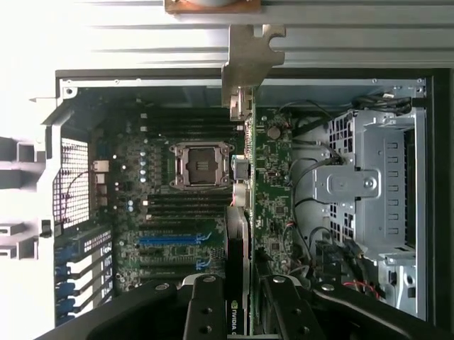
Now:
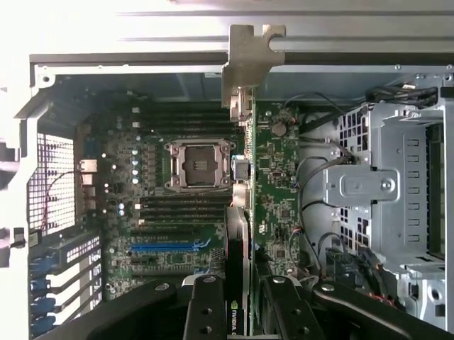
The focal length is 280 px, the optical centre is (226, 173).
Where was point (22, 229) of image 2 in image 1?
[49, 221]
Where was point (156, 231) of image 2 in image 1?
[162, 225]
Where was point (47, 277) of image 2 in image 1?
[68, 264]
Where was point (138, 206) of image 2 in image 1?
[146, 203]
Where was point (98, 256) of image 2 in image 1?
[109, 249]
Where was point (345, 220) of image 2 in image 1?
[334, 216]
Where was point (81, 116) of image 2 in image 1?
[95, 122]
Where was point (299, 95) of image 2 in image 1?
[292, 102]
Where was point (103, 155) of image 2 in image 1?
[114, 156]
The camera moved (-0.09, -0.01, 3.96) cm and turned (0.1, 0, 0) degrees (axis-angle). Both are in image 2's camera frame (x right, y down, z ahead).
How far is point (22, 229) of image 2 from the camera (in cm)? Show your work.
In image 1: (49, 221)
Lens distortion: small
With the camera's turn undone = (49, 221) rotated by (-0.1, 0, 0) degrees = (49, 222)
Disparity in x = 49 - 22 = 27 px
Pixels from centre = 49 - 226 = -177 px
Depth = (focal length × move right - pixels from centre × move ahead) / disparity = (280 × (-0.09) - (-177) × 3.96) / 27 = (-25.2 - (-700.92)) / 27 = 675.72 / 27 = 25.0 cm
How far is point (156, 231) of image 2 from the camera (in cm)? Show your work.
In image 1: (162, 225)
Lens distortion: small
With the camera's turn undone = (162, 225) rotated by (-0.1, 0, 0) degrees = (162, 226)
Disparity in x = 162 - 156 = 6 px, too small to triangulate
Depth by eye ≈ 39.9 cm
